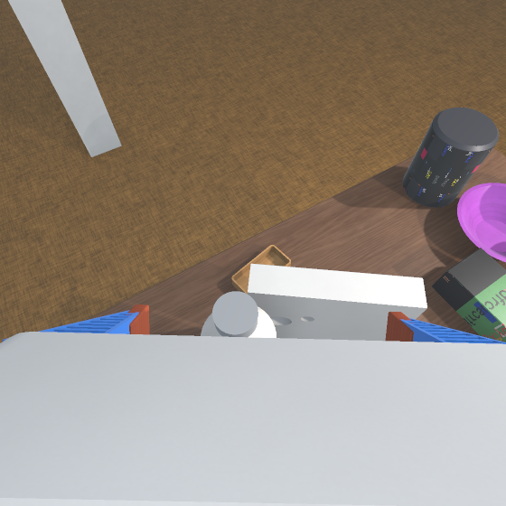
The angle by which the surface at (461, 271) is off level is 0°.
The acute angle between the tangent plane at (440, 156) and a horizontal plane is 90°.
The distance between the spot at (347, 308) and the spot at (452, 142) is 25.1 centimeters.
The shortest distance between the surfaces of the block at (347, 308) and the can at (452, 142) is 19.8 centimeters.
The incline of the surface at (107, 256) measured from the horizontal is 0°.
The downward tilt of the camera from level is 60°.
